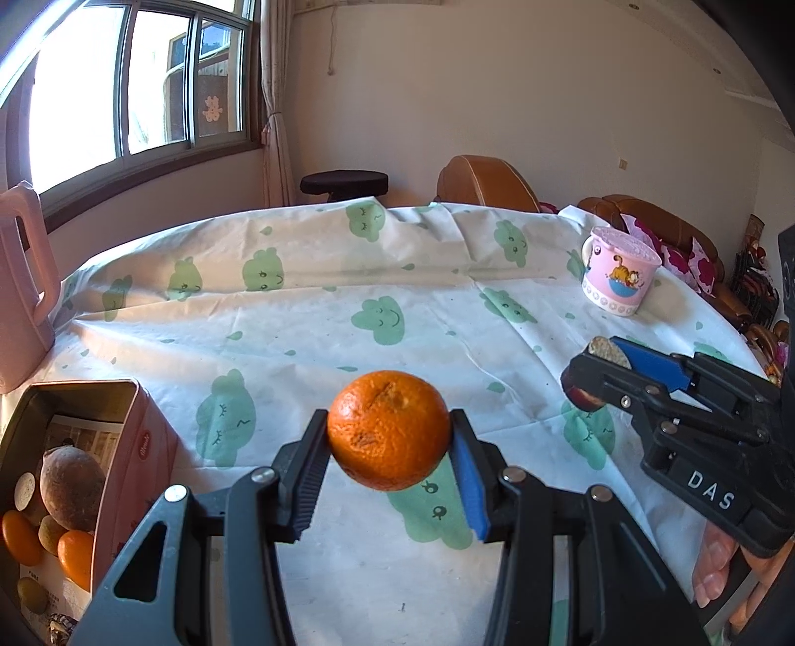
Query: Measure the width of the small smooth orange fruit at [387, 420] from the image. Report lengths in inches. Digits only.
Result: 1.7
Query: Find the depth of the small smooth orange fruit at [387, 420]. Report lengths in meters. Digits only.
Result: 0.095
